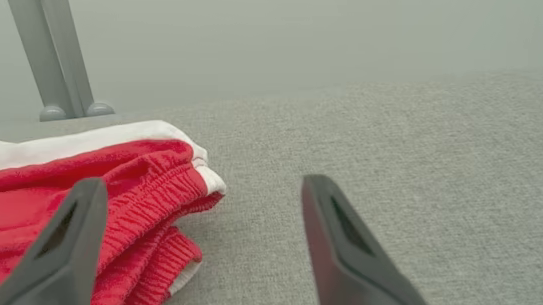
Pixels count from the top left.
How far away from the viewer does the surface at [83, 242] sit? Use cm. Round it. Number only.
9

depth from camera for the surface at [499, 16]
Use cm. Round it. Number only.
66

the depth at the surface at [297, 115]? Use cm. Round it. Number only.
34

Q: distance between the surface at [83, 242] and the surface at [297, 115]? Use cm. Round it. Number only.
26

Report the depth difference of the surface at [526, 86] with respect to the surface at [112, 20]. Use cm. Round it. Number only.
-22

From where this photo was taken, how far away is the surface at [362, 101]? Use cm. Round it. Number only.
36

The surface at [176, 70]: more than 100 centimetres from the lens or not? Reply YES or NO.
NO

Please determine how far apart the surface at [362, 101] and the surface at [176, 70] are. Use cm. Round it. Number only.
35

